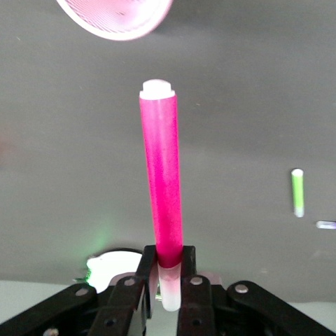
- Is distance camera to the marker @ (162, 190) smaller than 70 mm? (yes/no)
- No.
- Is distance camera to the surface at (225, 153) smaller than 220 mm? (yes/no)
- No.
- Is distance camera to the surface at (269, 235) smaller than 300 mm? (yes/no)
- No.
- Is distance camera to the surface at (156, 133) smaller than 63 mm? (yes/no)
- No.
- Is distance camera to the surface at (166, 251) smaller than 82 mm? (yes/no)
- No.
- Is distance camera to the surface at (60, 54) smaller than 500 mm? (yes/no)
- Yes.
